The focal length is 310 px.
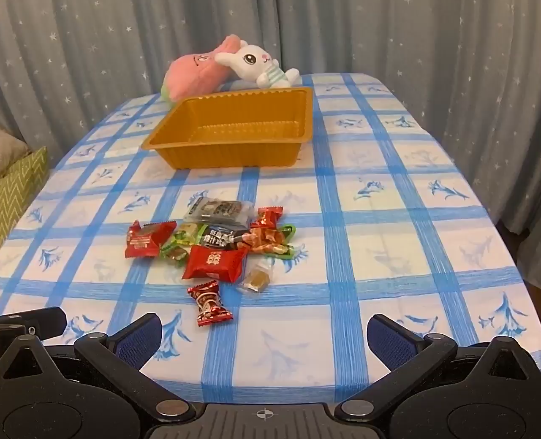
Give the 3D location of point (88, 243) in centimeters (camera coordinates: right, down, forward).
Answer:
(-26.3, 3.1, 40.4)

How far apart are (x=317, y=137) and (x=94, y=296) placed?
443mm

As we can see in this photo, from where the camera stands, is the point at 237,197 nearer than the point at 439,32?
Yes

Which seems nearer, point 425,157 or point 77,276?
point 77,276

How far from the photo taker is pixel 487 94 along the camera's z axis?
898mm

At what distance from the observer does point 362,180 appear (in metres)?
0.448

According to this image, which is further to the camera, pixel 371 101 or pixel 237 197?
pixel 371 101

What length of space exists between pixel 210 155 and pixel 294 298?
0.277 meters

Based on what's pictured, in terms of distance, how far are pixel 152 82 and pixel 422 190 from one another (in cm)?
90.2

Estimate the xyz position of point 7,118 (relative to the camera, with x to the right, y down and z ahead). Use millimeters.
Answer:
(-1131, -464, 962)

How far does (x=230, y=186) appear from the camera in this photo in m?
0.467

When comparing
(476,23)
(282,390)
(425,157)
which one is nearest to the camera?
(282,390)

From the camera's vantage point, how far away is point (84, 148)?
66.3 cm

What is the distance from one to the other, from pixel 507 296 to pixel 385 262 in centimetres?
14.9

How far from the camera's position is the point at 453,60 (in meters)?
0.870

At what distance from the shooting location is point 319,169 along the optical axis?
1.570 ft

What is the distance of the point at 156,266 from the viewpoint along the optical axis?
359 mm

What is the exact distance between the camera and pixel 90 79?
0.911m

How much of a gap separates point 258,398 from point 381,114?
22.89 inches

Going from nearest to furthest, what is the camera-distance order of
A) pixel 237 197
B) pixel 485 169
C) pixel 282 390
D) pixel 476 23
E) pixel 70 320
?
pixel 282 390 → pixel 70 320 → pixel 237 197 → pixel 476 23 → pixel 485 169

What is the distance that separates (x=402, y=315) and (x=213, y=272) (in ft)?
0.638

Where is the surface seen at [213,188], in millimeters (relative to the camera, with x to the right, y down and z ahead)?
(-85, -48, 469)

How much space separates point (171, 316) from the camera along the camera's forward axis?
30.2 cm
